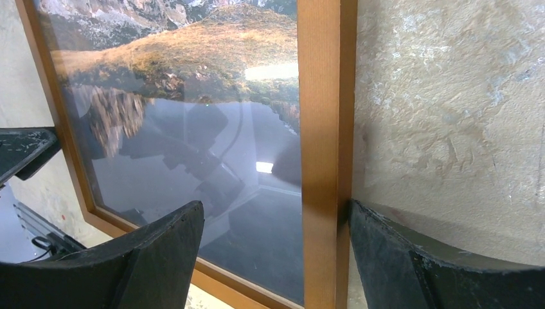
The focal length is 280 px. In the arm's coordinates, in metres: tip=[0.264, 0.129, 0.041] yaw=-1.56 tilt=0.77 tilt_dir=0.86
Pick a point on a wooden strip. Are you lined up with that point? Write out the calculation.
Wooden strip: pixel (326, 16)
Where the gripper would land if it went straight down: (296, 192)
Offset right in the picture ≈ 0.018 m
Offset up in the picture ≈ 0.092 m
Picture right, in the arm's axes = (cos(yaw), sin(yaw)) = (cos(-1.56), sin(-1.56)) = (0.011, -1.000)
Picture up, in the arm's axes = (-sin(yaw), cos(yaw)) = (1.000, 0.011)
Move = offset right × picture right + offset up × picture up = 0.018 × (0.011, -1.000) + 0.092 × (1.000, 0.011) = (0.092, -0.017) m
Goal = tip + move = (0.264, 0.129) + (0.092, -0.017) = (0.356, 0.112) m
Length of the move = √(0.092² + (-0.017)²) = 0.094 m
Lined up (within 0.02 m)? 0.094 ≥ 0.02, so no
